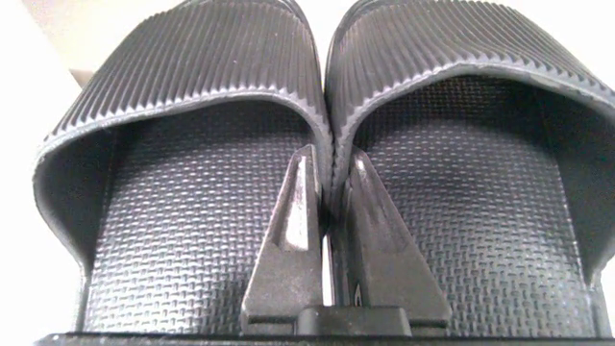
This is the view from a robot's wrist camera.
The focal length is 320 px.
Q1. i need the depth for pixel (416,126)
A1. About 14.6 centimetres.

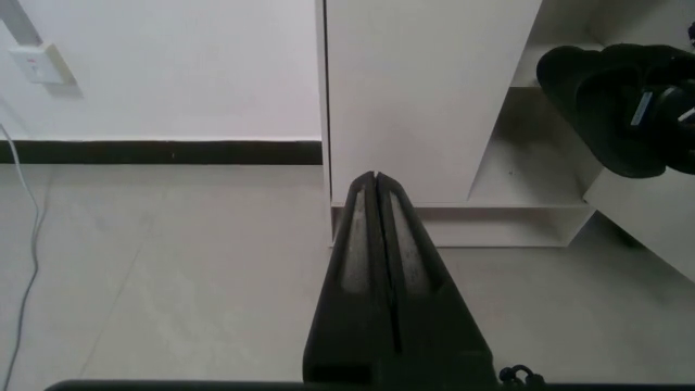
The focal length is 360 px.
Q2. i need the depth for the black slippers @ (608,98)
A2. About 34.3 centimetres.

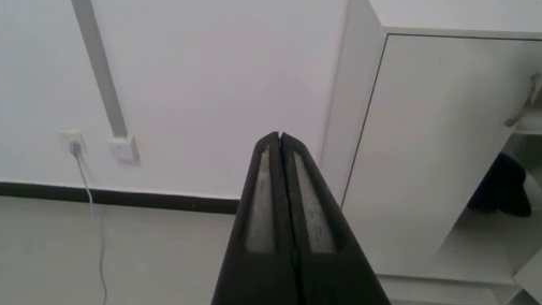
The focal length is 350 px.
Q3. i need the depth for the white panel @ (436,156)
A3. About 55.0 centimetres.

